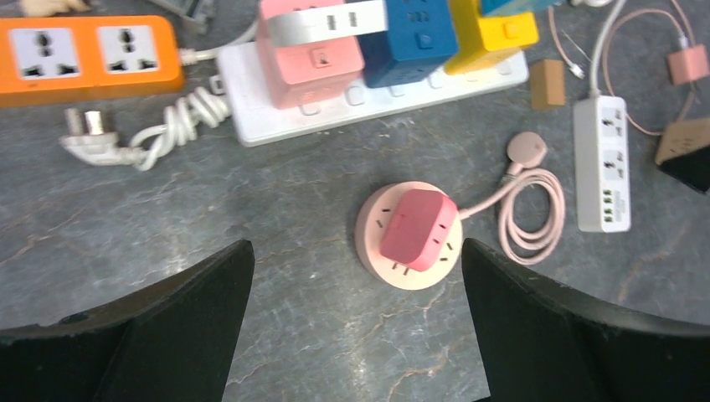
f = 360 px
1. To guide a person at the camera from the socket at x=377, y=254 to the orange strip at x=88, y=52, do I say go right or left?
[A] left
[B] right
[A]
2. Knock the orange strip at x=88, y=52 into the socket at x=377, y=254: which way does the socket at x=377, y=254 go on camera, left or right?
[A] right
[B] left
[A]
